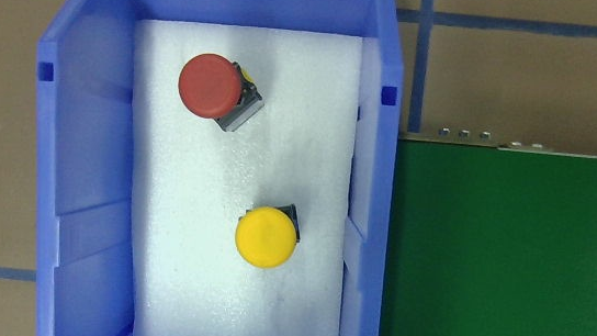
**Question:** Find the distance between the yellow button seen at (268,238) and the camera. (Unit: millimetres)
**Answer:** 318 mm.

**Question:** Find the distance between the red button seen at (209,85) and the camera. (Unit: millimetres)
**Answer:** 307 mm.

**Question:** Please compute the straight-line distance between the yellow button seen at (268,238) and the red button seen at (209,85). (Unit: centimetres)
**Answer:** 10.0 cm.

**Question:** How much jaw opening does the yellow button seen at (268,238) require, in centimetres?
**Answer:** 3.9 cm.

